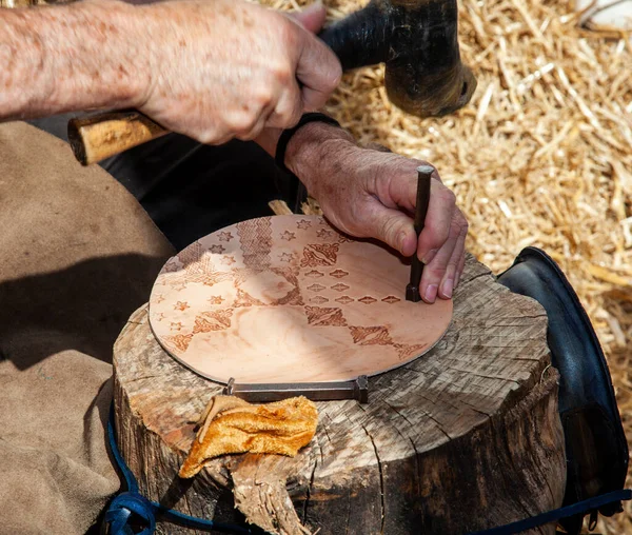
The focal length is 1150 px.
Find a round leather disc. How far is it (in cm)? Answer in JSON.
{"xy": [291, 305], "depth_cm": 93.1}
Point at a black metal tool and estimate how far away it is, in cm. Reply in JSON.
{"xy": [301, 391], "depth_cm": 82.7}
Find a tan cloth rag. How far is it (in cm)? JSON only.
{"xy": [251, 430], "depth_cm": 78.6}
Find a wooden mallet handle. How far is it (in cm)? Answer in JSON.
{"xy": [111, 134], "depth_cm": 81.2}
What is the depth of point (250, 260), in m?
0.986
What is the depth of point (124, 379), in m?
0.875
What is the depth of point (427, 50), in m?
1.019
